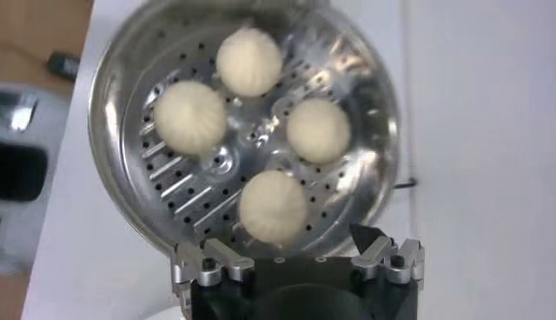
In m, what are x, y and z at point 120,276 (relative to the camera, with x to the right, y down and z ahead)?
(-0.228, 0.157, 0.404)

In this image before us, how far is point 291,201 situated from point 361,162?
0.101 metres

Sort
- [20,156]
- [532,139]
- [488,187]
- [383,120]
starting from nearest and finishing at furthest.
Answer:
[383,120] < [532,139] < [488,187] < [20,156]

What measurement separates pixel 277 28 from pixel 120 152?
0.765ft

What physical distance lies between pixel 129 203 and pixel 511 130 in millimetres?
453

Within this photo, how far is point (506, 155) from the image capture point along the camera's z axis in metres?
0.370

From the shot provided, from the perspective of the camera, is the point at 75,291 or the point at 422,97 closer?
the point at 75,291

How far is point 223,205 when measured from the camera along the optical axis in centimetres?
31.1

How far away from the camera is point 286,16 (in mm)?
336

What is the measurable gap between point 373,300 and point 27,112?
116.1 centimetres

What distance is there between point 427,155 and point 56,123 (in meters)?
1.034

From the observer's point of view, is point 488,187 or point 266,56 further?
point 488,187

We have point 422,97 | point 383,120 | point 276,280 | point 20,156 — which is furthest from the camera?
point 20,156

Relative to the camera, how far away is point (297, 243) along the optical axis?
12.22 inches

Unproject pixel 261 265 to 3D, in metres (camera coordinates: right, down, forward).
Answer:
(-0.011, 0.056, 0.161)

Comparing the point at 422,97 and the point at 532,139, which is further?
the point at 422,97

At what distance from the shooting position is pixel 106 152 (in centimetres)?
24.1

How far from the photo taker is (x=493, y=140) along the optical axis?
390 millimetres

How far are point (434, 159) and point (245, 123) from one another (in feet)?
1.149

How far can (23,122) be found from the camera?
2.920 ft

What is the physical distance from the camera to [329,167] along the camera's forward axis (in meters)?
0.339

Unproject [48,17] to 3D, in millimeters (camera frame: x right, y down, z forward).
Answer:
(-943, -599, 1152)

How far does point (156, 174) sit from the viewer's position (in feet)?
0.991
